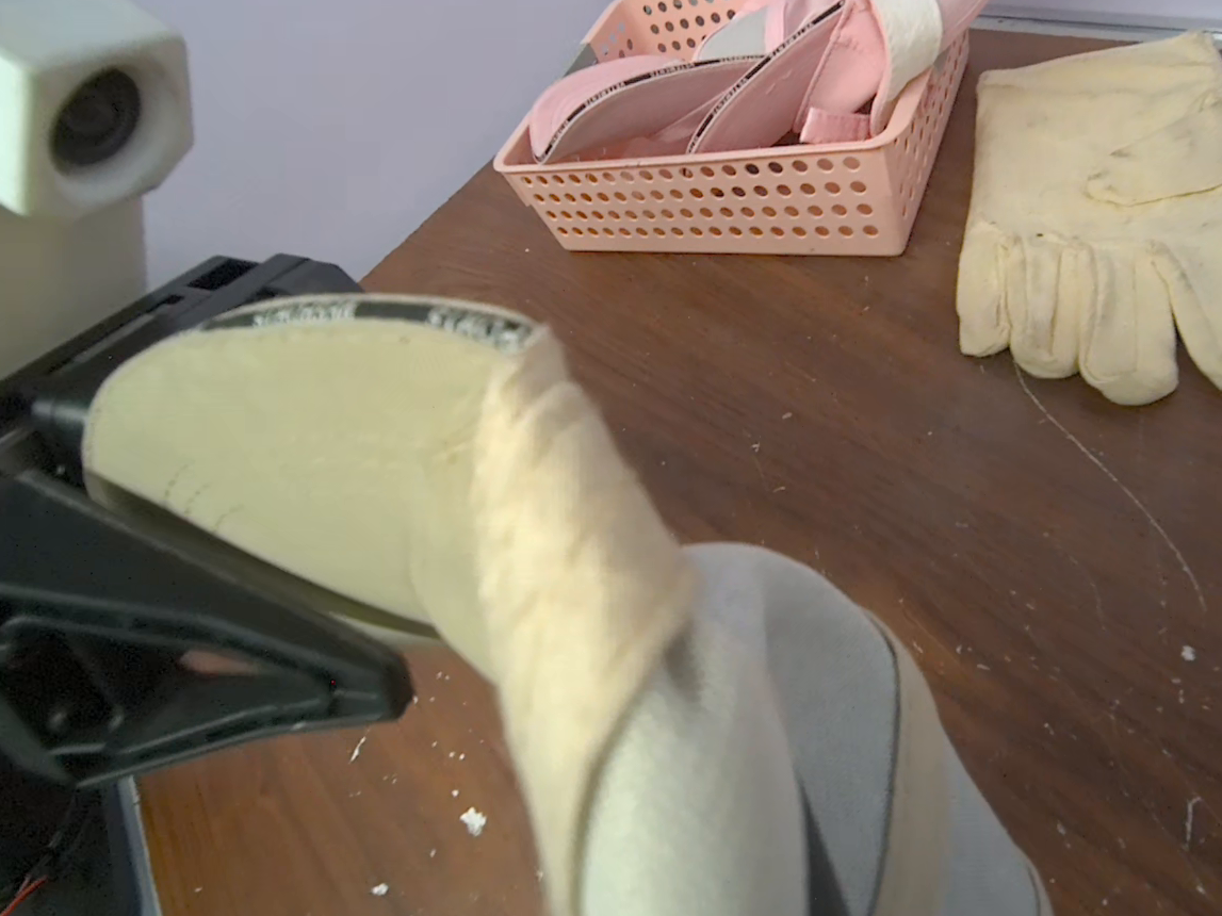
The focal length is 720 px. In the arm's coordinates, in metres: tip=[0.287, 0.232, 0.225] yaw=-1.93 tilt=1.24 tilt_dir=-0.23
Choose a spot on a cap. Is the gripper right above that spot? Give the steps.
Cap: pixel (340, 442)
Going straight down, the gripper lands at: (691, 783)
Offset right in the image ≈ -0.039 m
Offset up in the image ≈ 0.036 m
Image right, in the arm's axes = (cos(yaw), sin(yaw)) = (cos(-1.93), sin(-1.93)) = (-0.352, -0.936)
Image up, in the arm's axes = (-sin(yaw), cos(yaw)) = (0.936, -0.352)
Move = offset right * image right + offset up * image up = -0.039 * (-0.352, -0.936) + 0.036 * (0.936, -0.352) = (0.047, 0.024) m
New position = tip + move = (0.287, 0.232) + (0.047, 0.024) = (0.334, 0.256) m
Length of the move = sqrt(0.047^2 + 0.024^2) = 0.053 m
Lined up (within 0.02 m)? 0.053 >= 0.02, so no
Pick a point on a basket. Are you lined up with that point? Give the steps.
Basket: pixel (736, 210)
Going straight down, the gripper lands at: (691, 783)
Offset right in the image ≈ -0.027 m (measured parallel to the ground, though from here the point appears right of the landing spot)
Offset up in the image ≈ 0.342 m
Image right, in the arm's axes = (cos(yaw), sin(yaw)) = (cos(-1.93), sin(-1.93)) = (-0.352, -0.936)
Image up, in the arm's axes = (-sin(yaw), cos(yaw)) = (0.936, -0.352)
Move = offset right * image right + offset up * image up = -0.027 * (-0.352, -0.936) + 0.342 * (0.936, -0.352) = (0.330, -0.095) m
New position = tip + move = (0.287, 0.232) + (0.330, -0.095) = (0.617, 0.137) m
Length of the move = sqrt(0.330^2 + (-0.095)^2) = 0.343 m
Lined up (within 0.02 m)? 0.343 >= 0.02, so no
